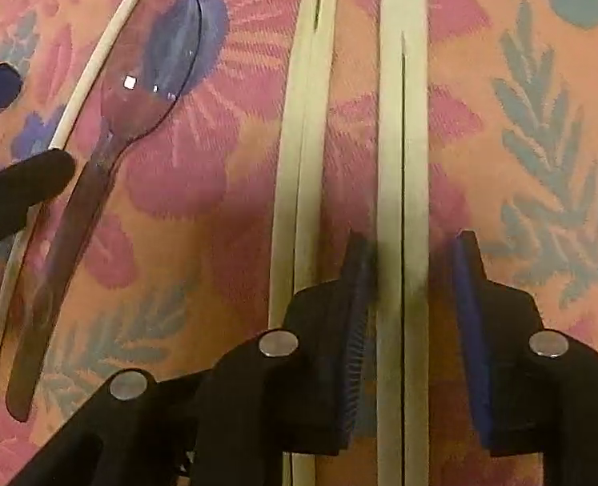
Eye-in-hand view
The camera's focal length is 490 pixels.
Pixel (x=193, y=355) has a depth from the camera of 14.5 cm.
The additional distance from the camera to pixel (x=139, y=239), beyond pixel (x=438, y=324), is 2.6 cm.
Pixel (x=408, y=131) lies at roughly 12.8 cm from the camera.
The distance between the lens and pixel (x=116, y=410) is 7.7 cm.
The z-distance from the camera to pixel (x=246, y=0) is 14.6 cm.
